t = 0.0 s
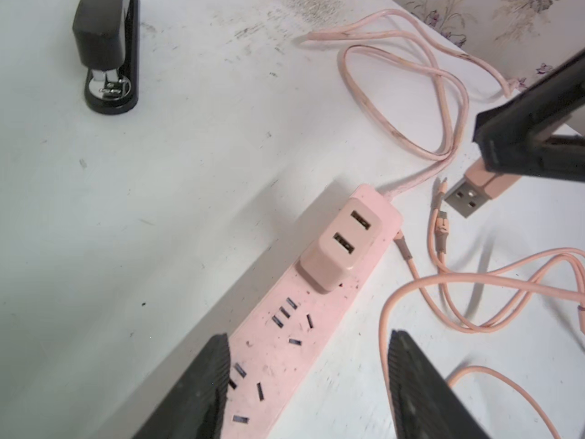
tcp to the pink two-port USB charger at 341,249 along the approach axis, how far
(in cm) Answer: 6.5
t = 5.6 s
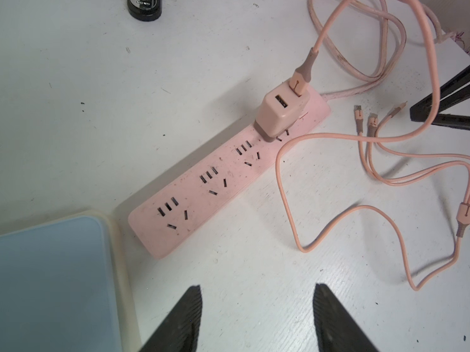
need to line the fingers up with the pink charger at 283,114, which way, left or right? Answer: right
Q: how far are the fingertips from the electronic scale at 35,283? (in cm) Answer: 15.4
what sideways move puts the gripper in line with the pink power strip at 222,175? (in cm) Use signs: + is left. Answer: 3.4
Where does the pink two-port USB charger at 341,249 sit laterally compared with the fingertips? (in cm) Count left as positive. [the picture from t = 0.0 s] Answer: -1.5
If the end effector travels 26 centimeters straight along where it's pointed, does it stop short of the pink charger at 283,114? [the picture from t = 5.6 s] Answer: no
